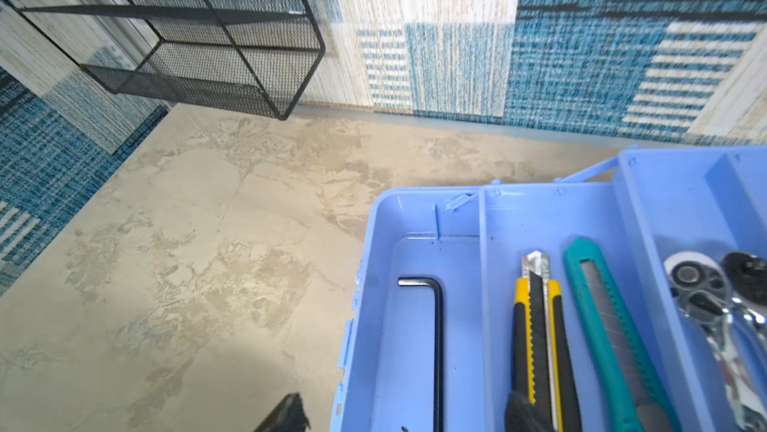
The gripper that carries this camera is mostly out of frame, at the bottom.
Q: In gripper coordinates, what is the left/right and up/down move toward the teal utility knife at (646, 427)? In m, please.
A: 0.127 meters right, 0.064 meters down
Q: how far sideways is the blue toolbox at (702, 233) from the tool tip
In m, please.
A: 0.181 meters right
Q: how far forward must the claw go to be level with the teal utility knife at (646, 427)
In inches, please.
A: 1.5 inches
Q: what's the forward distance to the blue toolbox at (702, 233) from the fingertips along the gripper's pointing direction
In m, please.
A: 0.100 meters
